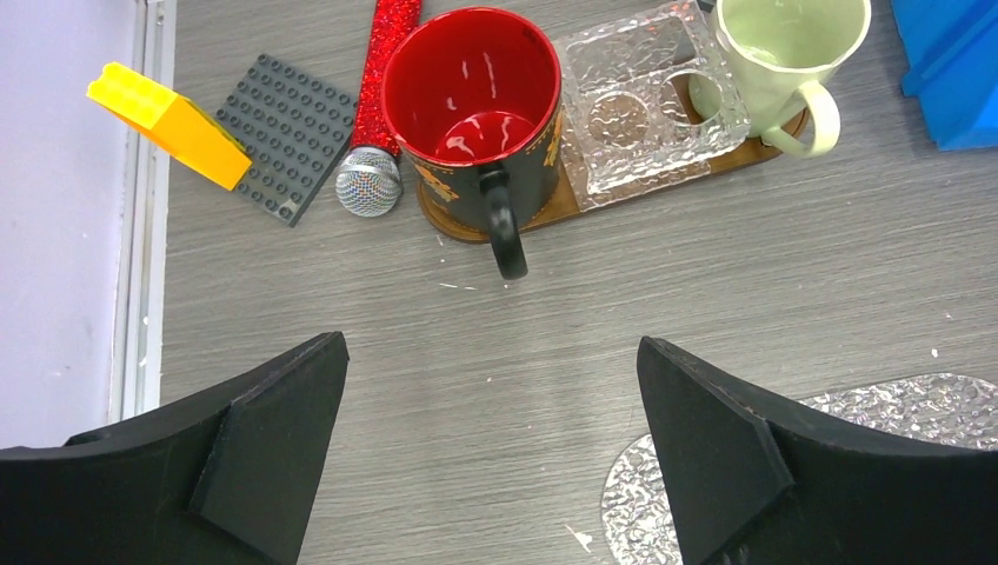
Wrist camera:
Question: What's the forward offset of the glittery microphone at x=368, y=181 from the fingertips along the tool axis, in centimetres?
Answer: Something like 22.4 cm.

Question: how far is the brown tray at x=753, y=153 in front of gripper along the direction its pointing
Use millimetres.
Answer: Approx. 233 mm.

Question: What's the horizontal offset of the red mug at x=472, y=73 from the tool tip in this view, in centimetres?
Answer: About 1.4 cm to the left, I think.

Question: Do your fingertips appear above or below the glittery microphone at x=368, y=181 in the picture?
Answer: In the picture, the fingertips are below the glittery microphone at x=368, y=181.

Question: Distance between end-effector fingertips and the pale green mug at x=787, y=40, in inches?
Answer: The pale green mug at x=787, y=40 is 14.1 in away.

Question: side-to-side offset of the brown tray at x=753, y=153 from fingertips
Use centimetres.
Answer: Probably 19.3 cm to the right.

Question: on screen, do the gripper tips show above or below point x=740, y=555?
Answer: In the picture, the gripper tips are above point x=740, y=555.

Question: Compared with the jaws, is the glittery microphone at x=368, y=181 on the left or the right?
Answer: Left, I think.

